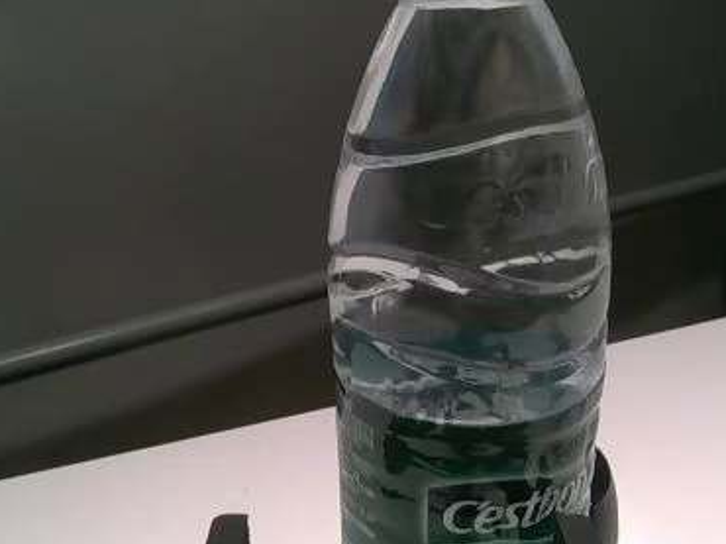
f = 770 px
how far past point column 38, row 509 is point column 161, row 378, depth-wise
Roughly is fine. Roughly 51 centimetres
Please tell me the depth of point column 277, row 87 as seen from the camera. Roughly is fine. Roughly 80 centimetres
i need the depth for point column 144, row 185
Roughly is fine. Roughly 77 centimetres
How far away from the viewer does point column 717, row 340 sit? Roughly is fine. Roughly 46 centimetres
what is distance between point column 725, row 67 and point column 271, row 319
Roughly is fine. Roughly 81 centimetres
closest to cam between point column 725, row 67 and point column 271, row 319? Point column 271, row 319
